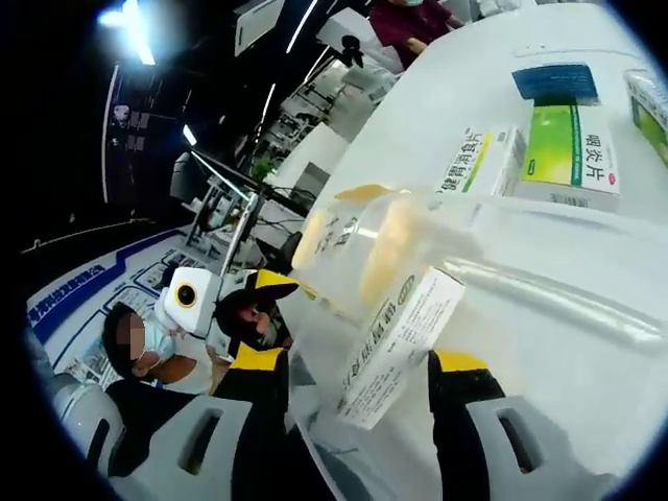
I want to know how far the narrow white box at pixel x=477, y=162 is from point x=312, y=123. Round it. 524 centimeters
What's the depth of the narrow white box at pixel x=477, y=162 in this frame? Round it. 16 centimeters
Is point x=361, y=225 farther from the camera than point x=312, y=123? No
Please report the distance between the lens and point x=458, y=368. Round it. 8 centimeters
